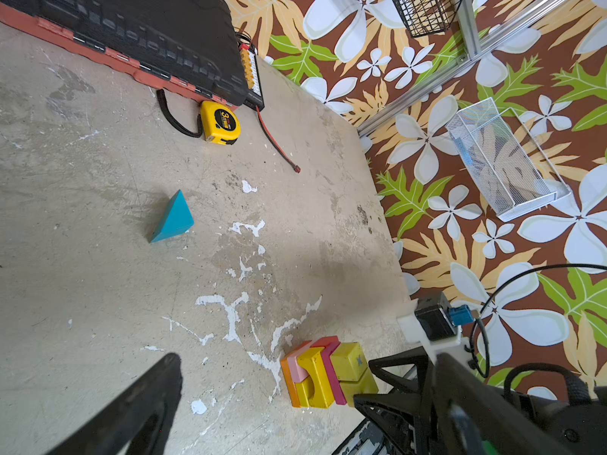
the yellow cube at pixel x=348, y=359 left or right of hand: Right.
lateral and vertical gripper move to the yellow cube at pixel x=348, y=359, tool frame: Right 49 mm and down 173 mm.
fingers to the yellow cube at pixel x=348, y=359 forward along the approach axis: 136 mm.
